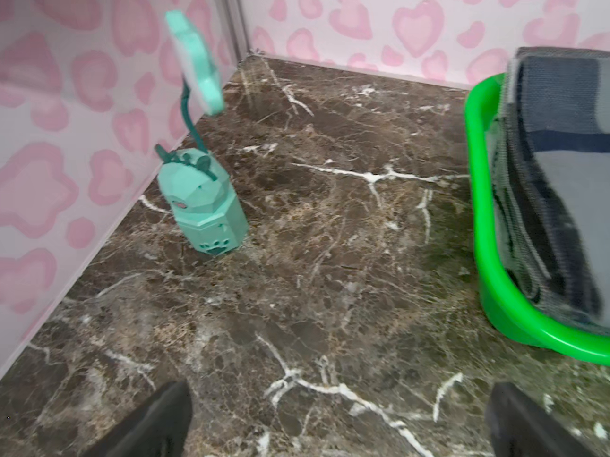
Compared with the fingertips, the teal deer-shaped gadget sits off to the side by twelve centimetres to the left.
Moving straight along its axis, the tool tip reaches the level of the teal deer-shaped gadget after twenty centimetres.
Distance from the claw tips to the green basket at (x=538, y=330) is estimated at fifteen centimetres.
